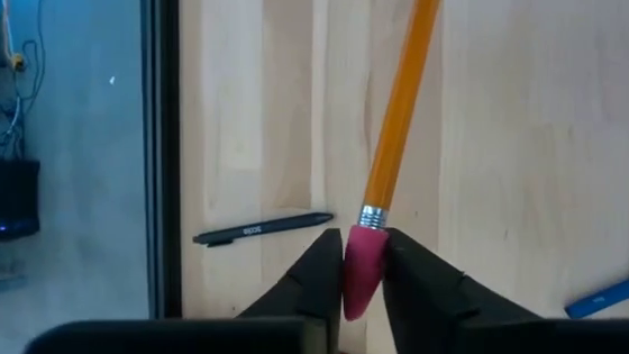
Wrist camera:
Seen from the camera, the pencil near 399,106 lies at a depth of 0.107m.
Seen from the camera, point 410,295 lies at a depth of 0.072m.
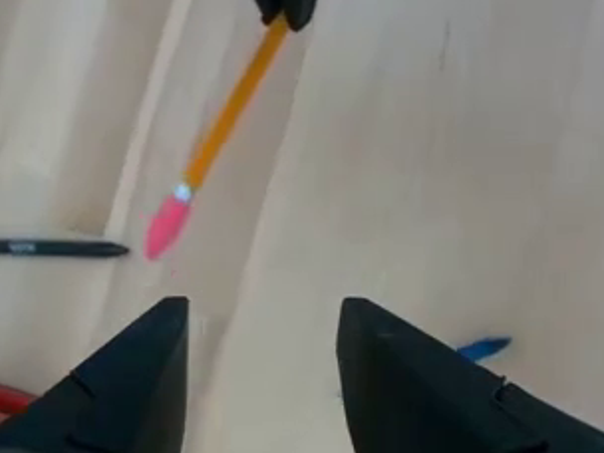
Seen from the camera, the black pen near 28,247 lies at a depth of 0.393m.
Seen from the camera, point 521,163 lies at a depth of 0.347m.
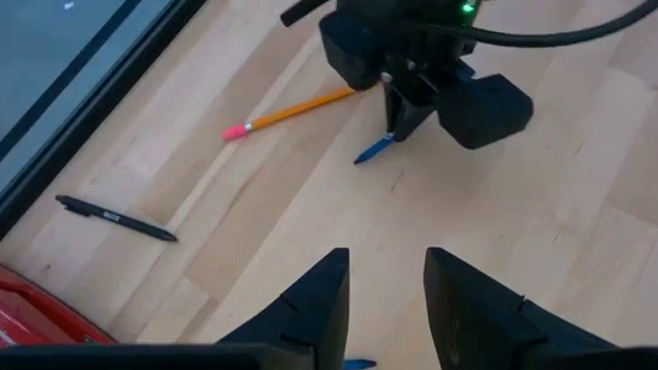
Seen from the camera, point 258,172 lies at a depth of 0.398m.
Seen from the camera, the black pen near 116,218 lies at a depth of 0.401m.
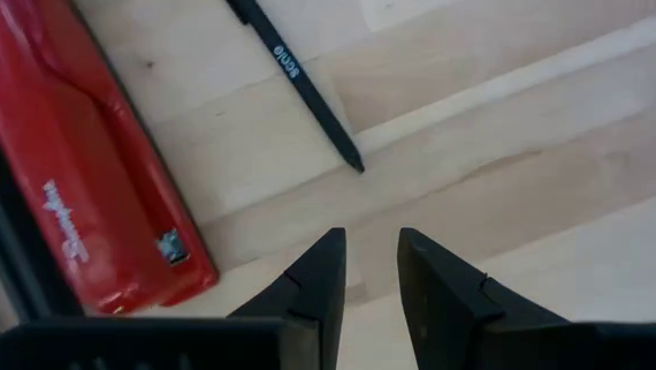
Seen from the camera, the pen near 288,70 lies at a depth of 0.203m.
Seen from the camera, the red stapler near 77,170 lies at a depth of 0.165m.
